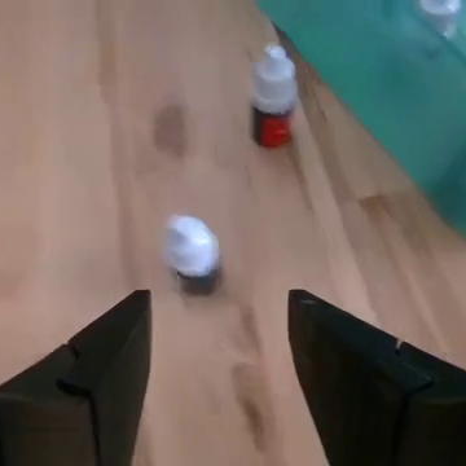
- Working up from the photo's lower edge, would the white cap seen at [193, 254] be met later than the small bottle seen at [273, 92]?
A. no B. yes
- A
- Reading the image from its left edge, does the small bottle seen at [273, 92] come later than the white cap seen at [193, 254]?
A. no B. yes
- B
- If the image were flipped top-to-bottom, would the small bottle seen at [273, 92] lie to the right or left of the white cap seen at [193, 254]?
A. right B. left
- A
